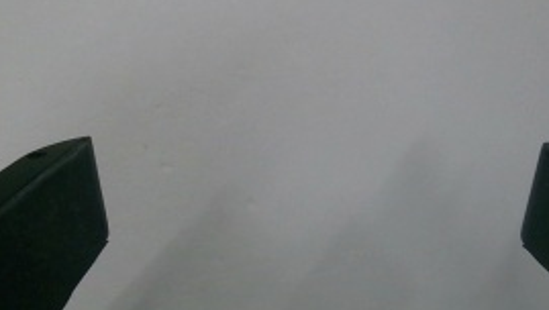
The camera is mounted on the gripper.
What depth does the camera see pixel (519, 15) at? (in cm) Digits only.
16.3
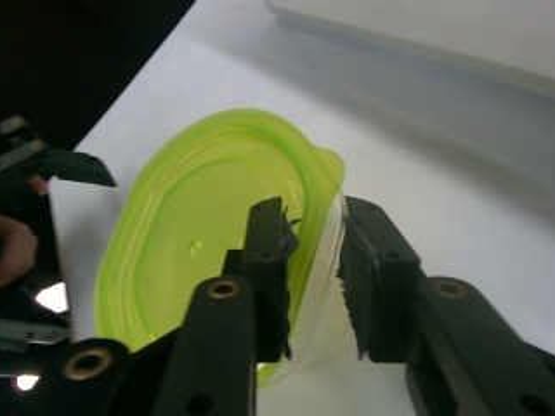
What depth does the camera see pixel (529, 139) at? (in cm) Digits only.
13.8
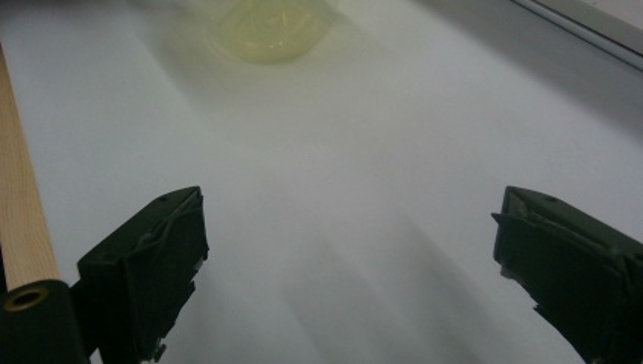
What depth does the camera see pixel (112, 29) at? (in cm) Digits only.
20.8
